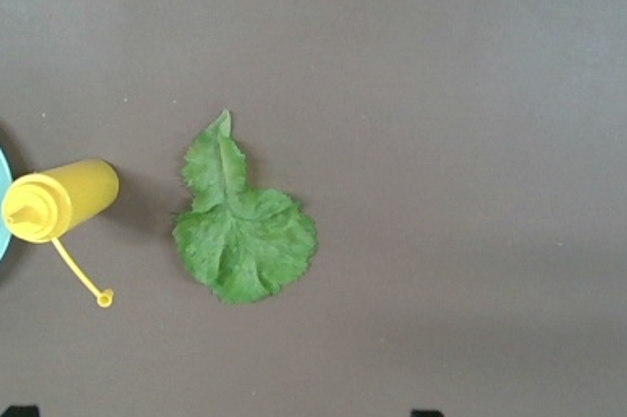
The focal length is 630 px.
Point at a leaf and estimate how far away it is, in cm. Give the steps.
Location: (247, 240)
Edges: (185, 162), (281, 286)
Apparent size = sqrt((281 - 185)**2 + (286 - 162)**2) = 157 px
True size ~ 14.2 cm
Distance = focal length * true size / apparent size = 630 * 14.2 / 157 = 57.0 cm
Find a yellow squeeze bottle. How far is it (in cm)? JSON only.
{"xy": [49, 202], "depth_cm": 41.6}
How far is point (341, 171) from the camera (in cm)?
55.8
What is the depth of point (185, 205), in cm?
56.5
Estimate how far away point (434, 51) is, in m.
0.540
